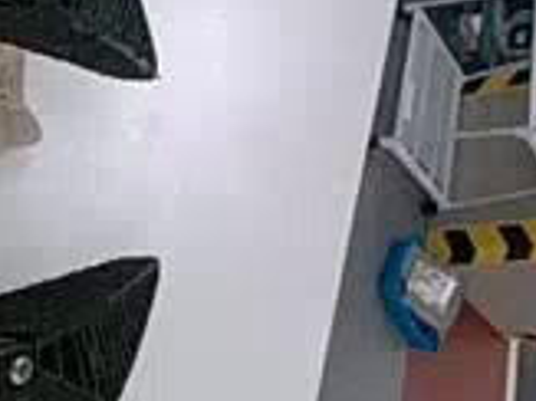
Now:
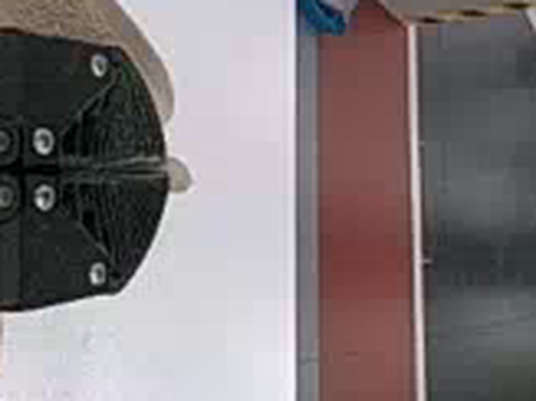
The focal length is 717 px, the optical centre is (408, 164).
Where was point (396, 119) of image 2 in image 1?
out of view
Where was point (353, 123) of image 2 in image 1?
out of view
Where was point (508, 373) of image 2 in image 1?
out of view
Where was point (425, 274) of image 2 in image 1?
out of view
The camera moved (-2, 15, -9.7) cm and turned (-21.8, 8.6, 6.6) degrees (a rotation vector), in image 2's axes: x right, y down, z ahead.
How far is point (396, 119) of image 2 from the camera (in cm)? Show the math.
Same point in image 1: out of view, so can't triangulate
Depth ≈ 292.9 cm
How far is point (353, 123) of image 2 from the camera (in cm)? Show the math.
Same point in image 1: out of view, so can't triangulate
Depth ≈ 251.4 cm
